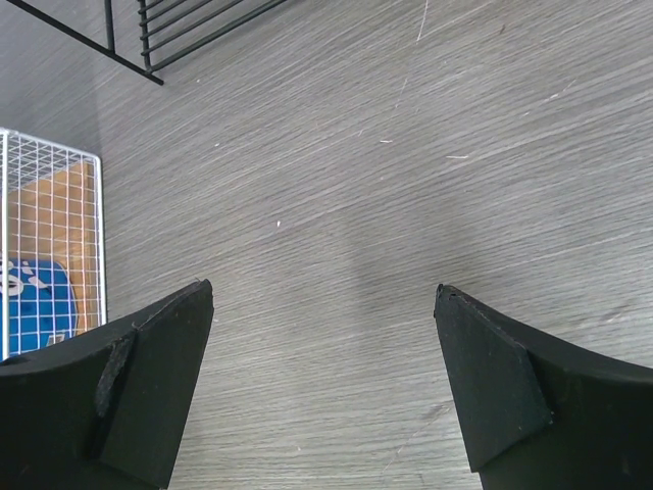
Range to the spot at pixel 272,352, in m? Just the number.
0.286

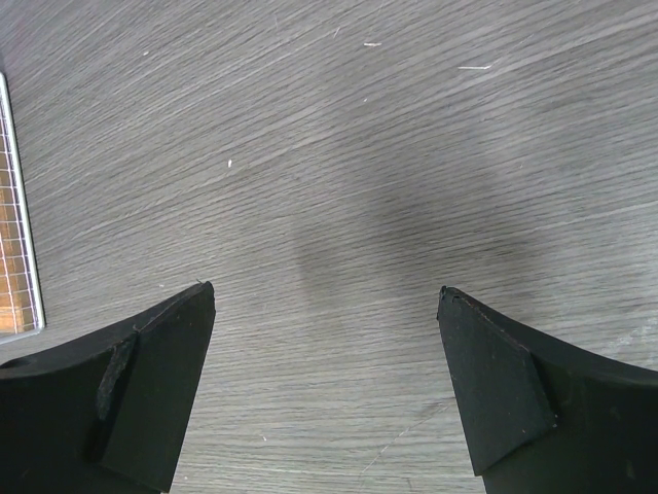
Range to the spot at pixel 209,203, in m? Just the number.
0.229

